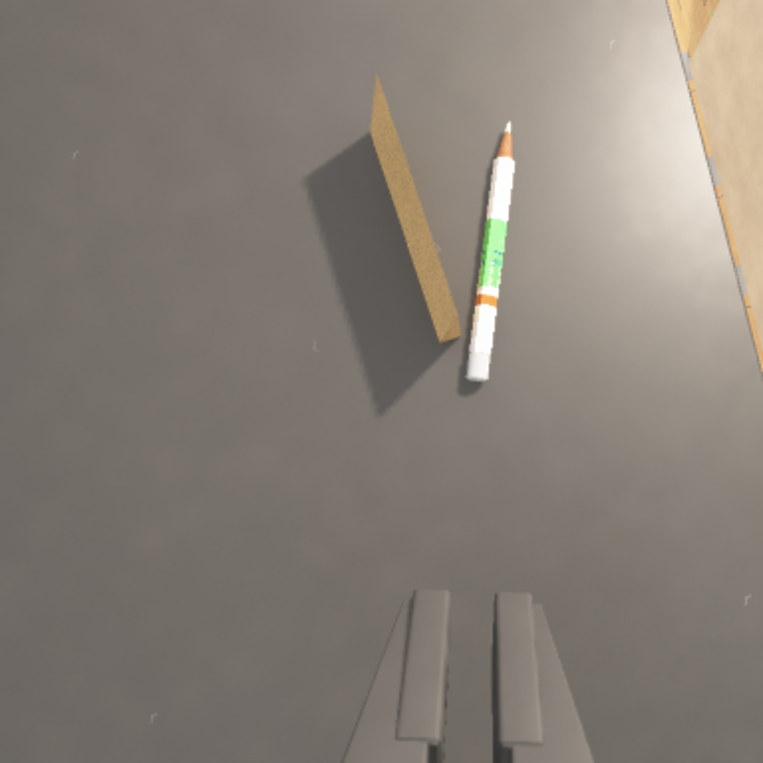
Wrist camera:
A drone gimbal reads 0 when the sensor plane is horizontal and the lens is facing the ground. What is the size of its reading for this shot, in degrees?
11
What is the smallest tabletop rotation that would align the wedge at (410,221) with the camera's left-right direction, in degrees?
73
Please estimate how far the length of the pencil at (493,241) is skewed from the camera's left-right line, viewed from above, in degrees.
82
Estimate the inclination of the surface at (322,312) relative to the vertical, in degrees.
90
